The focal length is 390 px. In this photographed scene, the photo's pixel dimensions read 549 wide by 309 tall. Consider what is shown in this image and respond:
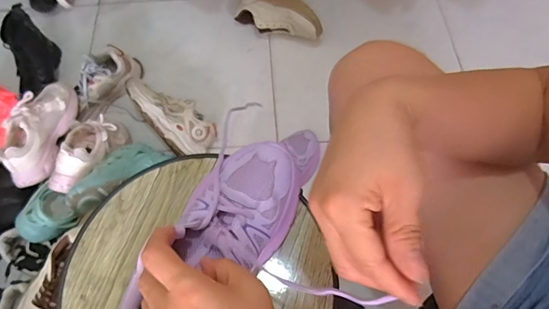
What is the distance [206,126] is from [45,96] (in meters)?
0.35

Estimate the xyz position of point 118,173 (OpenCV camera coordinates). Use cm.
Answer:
(-29.3, 3.5, 72.0)

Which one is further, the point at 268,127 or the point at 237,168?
the point at 268,127

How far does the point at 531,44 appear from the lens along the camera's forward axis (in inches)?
40.82

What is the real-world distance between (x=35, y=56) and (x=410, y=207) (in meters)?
0.97

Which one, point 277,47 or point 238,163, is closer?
point 238,163

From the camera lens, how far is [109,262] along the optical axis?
0.40 metres

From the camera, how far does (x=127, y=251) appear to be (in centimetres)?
40.8

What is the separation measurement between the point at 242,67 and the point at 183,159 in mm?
577

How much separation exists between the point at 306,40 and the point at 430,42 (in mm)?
344

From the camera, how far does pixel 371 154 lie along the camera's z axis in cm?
23.3

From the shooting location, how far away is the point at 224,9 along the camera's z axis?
108.6cm

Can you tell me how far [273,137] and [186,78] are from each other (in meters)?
0.28

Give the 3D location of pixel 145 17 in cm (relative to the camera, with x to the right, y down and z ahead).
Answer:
(-34.7, -36.9, 100.9)

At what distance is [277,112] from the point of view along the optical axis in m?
0.95

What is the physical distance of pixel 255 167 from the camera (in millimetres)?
383

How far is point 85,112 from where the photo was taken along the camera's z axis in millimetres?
878

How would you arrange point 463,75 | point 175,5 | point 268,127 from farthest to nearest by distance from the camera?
point 175,5, point 268,127, point 463,75

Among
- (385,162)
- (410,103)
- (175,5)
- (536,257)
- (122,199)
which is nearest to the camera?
(385,162)

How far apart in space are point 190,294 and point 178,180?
0.20m

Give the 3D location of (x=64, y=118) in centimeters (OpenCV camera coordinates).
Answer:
(-45.2, -7.8, 81.3)

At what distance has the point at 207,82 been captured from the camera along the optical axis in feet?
3.27

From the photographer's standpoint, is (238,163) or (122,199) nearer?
(238,163)
